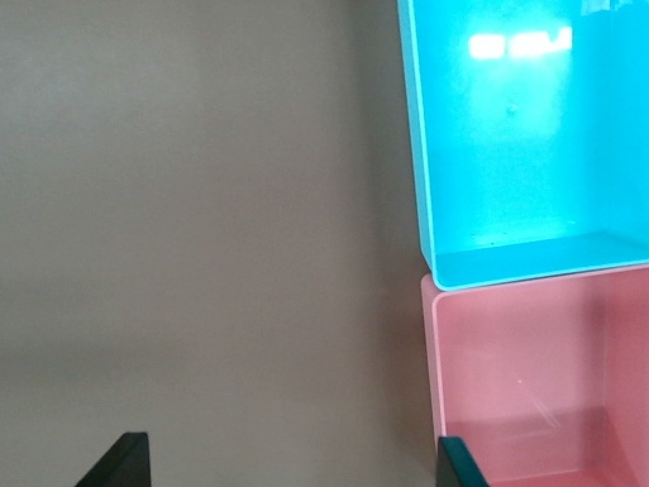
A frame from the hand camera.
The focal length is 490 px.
1. Work out how far point <195, 57> is from the camera's viewpoint.
[A] 754 mm [B] 343 mm [C] 509 mm
[C] 509 mm
2. Work out how far point <597, 67> is from the camera's viewpoint.
[A] 879 mm [B] 519 mm [C] 1489 mm
[B] 519 mm
3. Work out how far point <271, 176> is from the camera's viewpoint.
[A] 153 mm [B] 286 mm [C] 82 mm [D] 534 mm
[D] 534 mm
